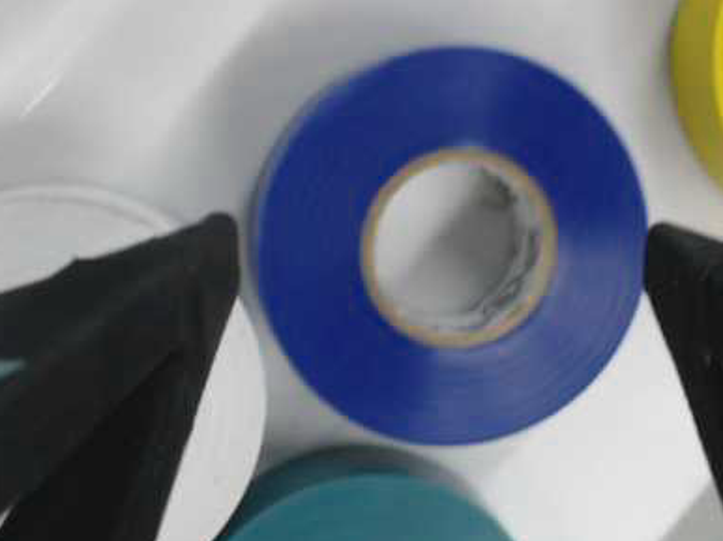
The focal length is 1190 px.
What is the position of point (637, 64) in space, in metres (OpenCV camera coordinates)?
(0.058, -0.043, 0.245)

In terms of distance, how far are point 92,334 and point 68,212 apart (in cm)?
9.4

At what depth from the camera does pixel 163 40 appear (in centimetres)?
22.7

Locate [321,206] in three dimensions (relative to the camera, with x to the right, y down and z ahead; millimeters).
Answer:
(-7, -12, 218)

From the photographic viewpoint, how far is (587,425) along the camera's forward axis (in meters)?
0.254

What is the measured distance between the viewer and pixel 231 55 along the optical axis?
230mm

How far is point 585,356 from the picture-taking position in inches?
9.05

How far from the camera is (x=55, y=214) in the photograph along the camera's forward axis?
0.700ft

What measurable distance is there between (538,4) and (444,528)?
0.106 meters

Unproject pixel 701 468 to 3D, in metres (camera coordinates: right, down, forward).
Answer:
(0.074, 0.043, 0.260)

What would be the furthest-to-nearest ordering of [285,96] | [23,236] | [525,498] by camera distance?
1. [525,498]
2. [285,96]
3. [23,236]

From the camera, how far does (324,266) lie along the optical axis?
0.220m

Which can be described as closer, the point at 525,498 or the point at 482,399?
the point at 482,399

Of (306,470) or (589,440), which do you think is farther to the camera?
(589,440)

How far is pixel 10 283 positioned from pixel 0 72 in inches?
1.56

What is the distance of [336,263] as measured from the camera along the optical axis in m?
0.220

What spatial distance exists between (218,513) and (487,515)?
5.2 centimetres

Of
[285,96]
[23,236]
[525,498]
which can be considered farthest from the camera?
[525,498]

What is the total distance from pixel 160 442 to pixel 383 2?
11.6 cm

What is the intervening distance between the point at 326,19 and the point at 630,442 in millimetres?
110

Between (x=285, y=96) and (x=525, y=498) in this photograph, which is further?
(x=525, y=498)

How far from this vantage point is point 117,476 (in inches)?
5.48

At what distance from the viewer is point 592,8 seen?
0.241 m
